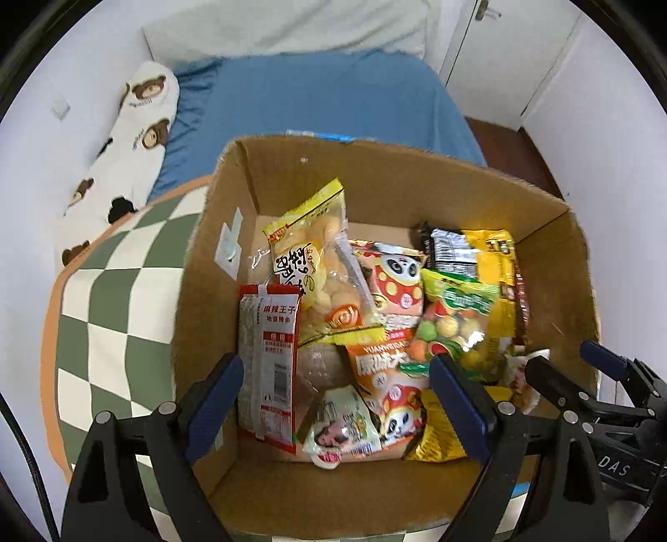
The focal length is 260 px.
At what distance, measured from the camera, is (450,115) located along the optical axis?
777 millimetres

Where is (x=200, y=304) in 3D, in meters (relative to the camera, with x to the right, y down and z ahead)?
(-0.076, 0.013, 0.132)

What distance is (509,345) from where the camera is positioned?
19.2cm

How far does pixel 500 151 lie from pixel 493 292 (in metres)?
1.918

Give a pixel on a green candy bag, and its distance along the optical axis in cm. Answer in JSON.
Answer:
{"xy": [452, 325], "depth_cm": 17.6}

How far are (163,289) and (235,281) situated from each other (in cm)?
8.4

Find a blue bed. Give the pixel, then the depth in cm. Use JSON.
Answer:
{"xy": [313, 99], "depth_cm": 70.9}

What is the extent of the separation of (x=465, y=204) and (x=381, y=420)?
7.58 inches

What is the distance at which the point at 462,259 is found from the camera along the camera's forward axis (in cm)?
21.0

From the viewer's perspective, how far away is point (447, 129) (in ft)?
2.436

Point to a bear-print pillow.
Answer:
[124,141]

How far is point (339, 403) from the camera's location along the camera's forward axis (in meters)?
0.175

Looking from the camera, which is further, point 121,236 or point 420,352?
point 121,236

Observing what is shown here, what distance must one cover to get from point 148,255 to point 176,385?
183 mm

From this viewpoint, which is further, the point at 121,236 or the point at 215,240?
the point at 121,236

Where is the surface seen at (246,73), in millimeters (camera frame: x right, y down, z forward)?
(-384, -910, 791)

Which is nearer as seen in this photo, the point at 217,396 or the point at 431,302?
the point at 217,396

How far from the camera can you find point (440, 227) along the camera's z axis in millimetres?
239

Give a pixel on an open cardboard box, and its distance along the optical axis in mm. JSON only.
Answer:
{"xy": [399, 171], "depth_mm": 170}

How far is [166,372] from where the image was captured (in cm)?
18.1

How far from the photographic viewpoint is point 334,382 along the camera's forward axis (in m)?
0.199
